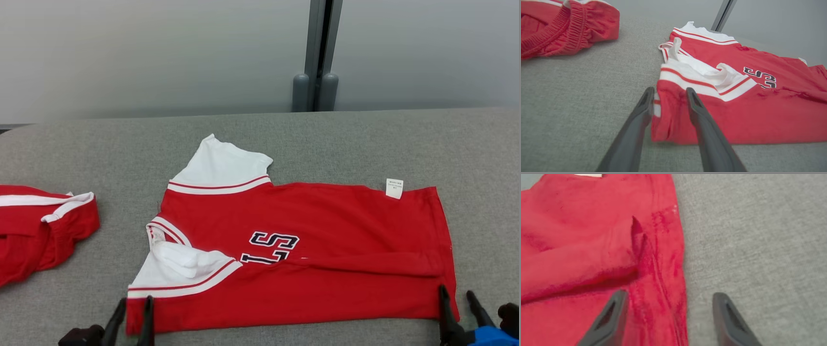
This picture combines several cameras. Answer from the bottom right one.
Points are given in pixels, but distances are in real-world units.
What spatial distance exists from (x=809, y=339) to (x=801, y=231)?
0.196ft

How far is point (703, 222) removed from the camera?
0.146 meters

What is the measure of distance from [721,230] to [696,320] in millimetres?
57

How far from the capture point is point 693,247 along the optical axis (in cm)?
13.4

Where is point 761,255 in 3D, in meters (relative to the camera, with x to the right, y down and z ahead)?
(0.044, -0.002, 0.120)

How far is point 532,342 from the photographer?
115mm

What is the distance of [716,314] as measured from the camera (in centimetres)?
9.5

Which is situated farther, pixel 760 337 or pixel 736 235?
pixel 736 235

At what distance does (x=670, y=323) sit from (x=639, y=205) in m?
0.094

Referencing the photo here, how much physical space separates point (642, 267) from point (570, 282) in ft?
0.131

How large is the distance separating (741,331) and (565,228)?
0.143 m

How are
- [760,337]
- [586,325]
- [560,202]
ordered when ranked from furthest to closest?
[560,202]
[586,325]
[760,337]

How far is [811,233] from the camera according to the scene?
0.400 feet

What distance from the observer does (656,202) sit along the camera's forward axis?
0.163m

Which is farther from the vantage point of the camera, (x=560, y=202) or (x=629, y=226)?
(x=560, y=202)

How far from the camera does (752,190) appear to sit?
15.6 cm

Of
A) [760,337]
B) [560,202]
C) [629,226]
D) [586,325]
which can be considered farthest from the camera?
[560,202]

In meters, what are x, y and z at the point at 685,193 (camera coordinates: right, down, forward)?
(0.008, -0.047, 0.172)

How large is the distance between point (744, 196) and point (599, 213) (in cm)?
9.9

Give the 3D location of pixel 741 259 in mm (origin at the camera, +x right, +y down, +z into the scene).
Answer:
(34, 0, 122)

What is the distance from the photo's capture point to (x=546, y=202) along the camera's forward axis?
194 millimetres

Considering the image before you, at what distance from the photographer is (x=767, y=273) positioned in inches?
4.44
